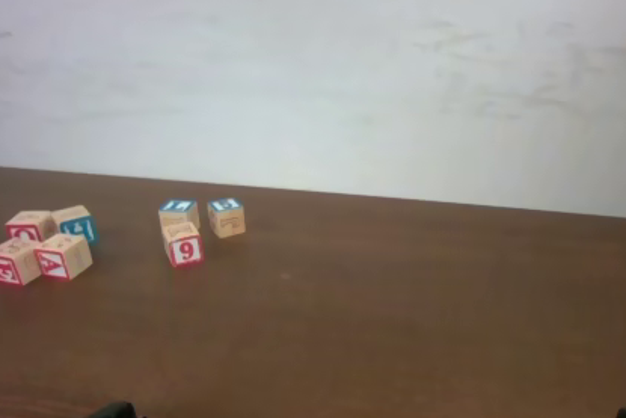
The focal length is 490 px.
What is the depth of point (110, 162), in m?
0.652
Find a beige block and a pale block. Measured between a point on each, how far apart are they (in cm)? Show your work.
Beige block: pixel (12, 261), depth ≈ 41.5 cm
Pale block: pixel (30, 227), depth ≈ 46.6 cm
Offset in the image plane ≈ 3.8 cm
Depth offset = 46.6 - 41.5 = 5.1 cm
Straight-line distance = √(offset in the image plane² + depth offset²) = √(3.8² + 5.1²) = 6.4 cm
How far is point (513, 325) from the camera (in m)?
0.406
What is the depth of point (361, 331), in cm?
39.0
